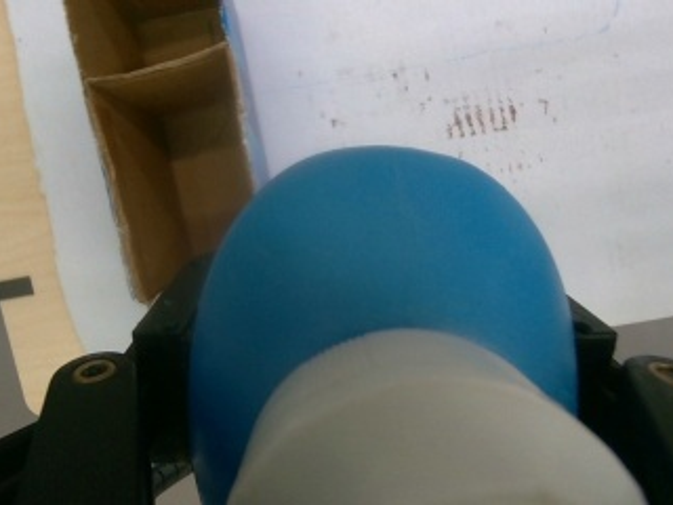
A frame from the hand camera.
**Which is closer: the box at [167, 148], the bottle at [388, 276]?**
The bottle is closer.

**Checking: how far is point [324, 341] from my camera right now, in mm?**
About 68 mm.

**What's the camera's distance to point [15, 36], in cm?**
The camera is 44.1 cm from point [15, 36].

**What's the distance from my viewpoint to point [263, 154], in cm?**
About 46.5 cm from the camera.

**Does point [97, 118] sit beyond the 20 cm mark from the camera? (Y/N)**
Y.

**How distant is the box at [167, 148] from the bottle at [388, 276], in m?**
Roughly 0.424 m.

